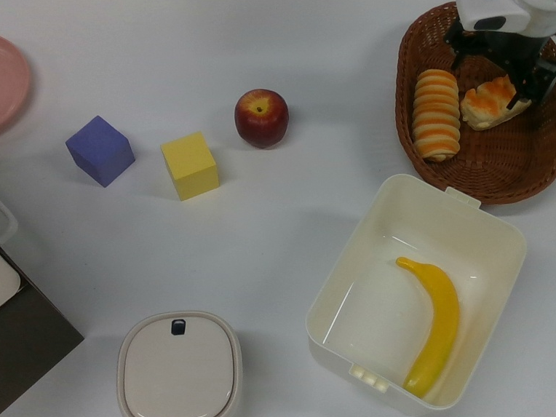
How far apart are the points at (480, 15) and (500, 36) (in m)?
0.070
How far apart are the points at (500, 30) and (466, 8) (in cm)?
6.8
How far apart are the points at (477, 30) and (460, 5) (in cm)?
10.7
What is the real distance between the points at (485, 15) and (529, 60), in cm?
12.7
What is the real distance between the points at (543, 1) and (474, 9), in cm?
7.0
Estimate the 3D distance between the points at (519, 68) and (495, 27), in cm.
11.6
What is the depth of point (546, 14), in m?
0.682
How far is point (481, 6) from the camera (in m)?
0.695
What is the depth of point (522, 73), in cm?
82.6
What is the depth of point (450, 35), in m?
0.843
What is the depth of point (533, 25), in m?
0.700
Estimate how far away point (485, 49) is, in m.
0.809
